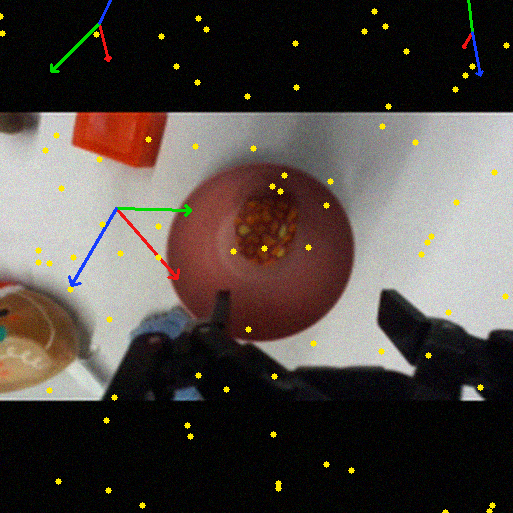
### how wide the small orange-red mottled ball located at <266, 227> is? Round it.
approximately 0.06 metres

